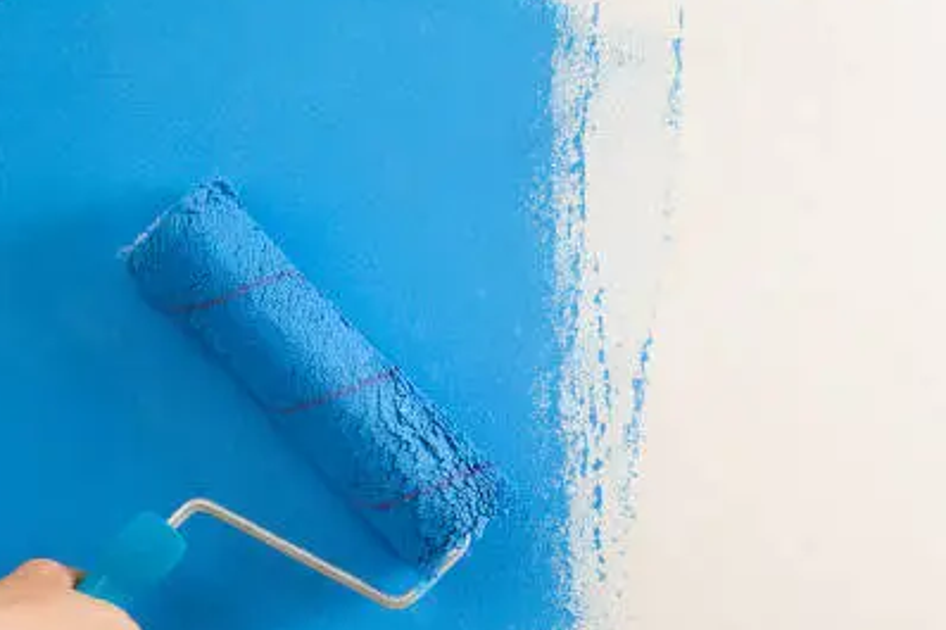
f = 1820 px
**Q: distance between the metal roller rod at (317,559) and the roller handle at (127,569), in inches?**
Somewhere around 5in.

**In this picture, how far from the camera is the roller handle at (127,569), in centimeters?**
About 90cm from the camera.

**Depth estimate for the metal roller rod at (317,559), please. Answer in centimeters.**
99cm or so.

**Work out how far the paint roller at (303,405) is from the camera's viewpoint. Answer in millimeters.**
975mm, roughly.

